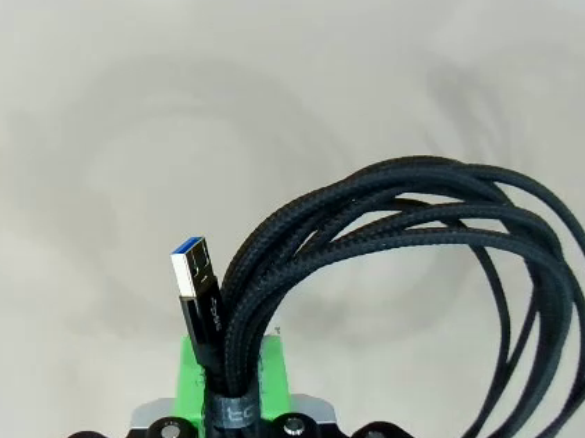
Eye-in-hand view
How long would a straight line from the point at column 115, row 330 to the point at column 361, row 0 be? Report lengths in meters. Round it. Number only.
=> 0.20
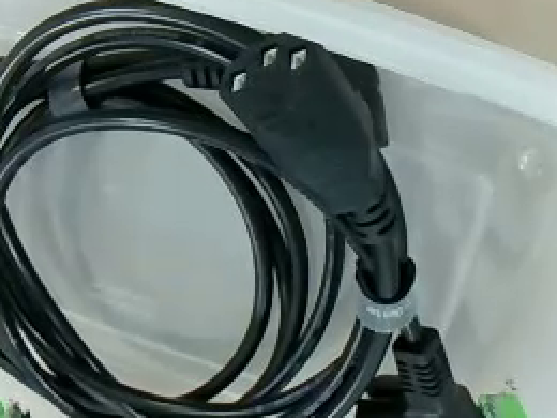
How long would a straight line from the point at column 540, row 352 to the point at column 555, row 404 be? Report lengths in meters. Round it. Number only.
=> 0.03
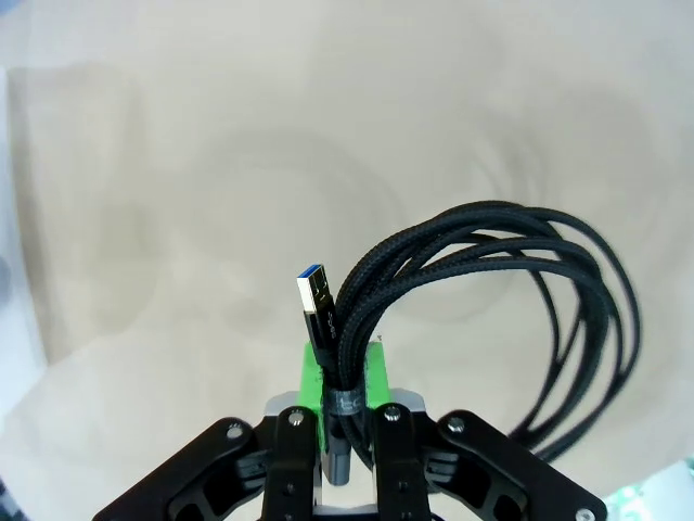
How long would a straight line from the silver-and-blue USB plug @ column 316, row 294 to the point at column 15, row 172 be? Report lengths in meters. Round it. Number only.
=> 0.31
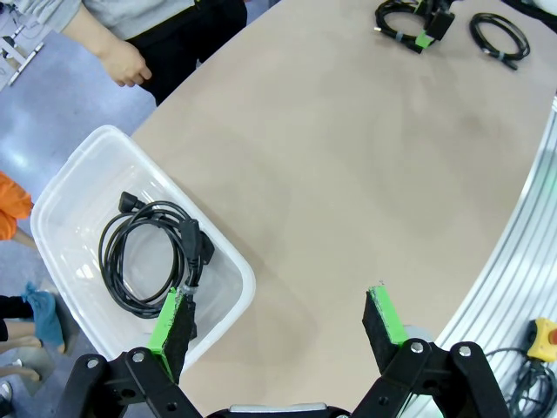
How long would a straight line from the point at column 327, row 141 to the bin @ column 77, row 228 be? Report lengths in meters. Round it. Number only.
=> 0.44
